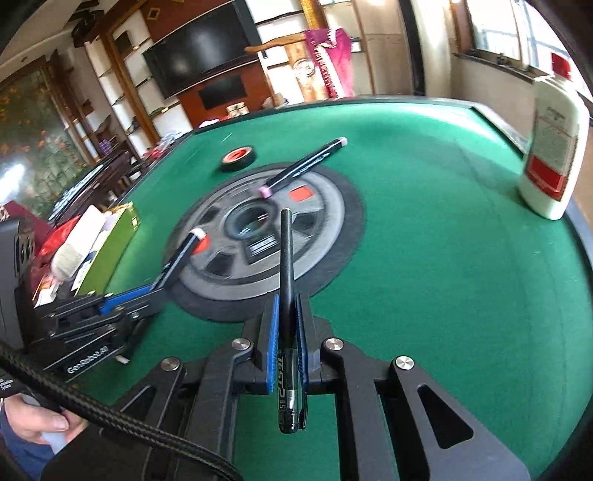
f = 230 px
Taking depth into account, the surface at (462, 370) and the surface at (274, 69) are 223.6 cm apart.
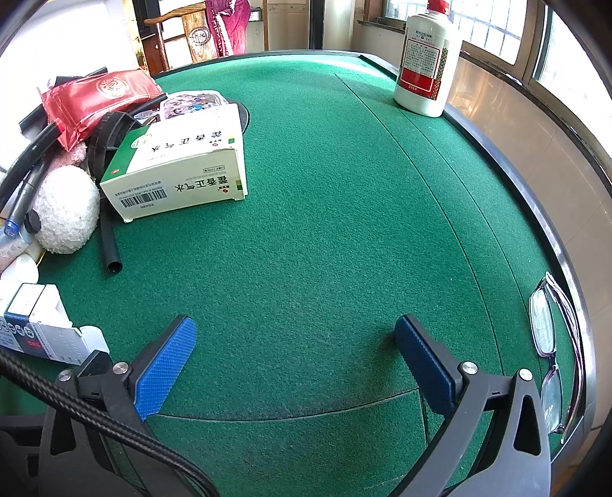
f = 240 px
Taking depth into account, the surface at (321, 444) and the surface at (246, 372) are 5.3 cm apart.
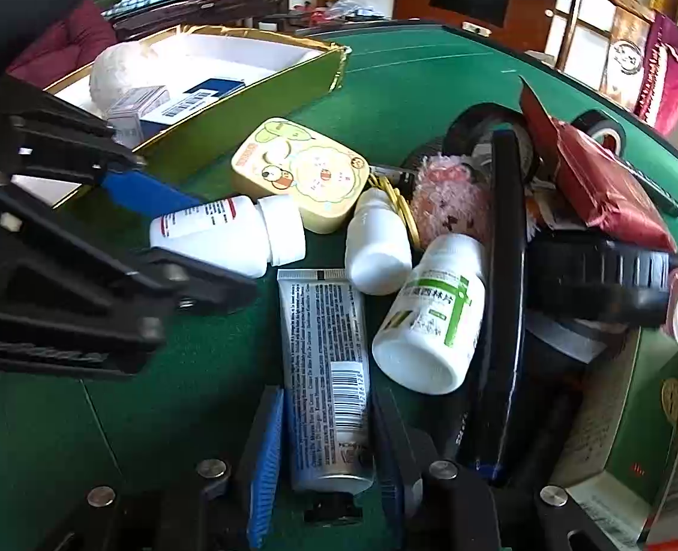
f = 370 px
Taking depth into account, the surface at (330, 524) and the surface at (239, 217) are 12.1 cm apart.
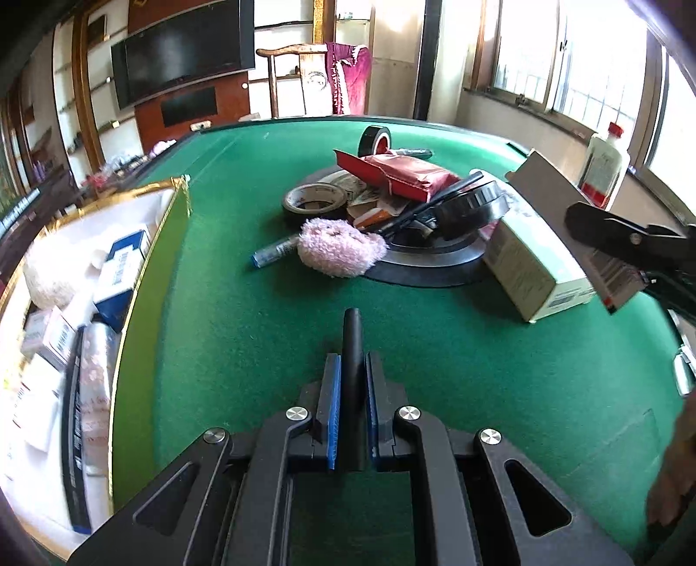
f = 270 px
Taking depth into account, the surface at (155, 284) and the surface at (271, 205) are 13.6 cm apart.
